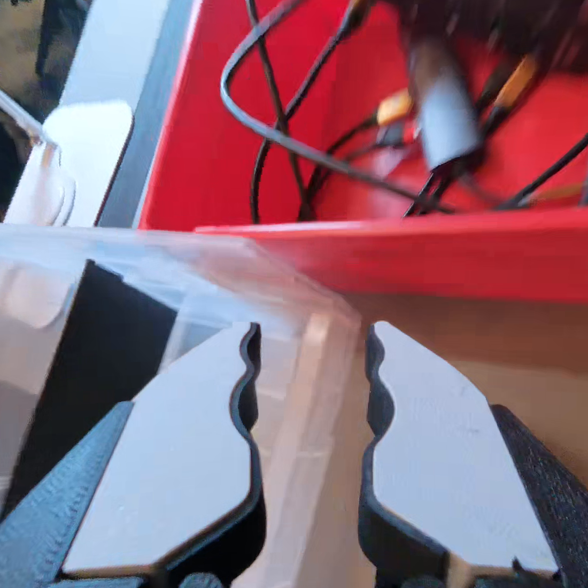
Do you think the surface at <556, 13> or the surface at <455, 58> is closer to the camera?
surface at <556, 13>
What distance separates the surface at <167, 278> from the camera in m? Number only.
0.257
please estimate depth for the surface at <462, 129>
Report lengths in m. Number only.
0.227
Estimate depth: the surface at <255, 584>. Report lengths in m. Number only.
0.185
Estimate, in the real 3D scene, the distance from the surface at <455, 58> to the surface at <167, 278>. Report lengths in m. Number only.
0.196
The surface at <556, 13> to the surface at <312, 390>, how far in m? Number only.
0.202
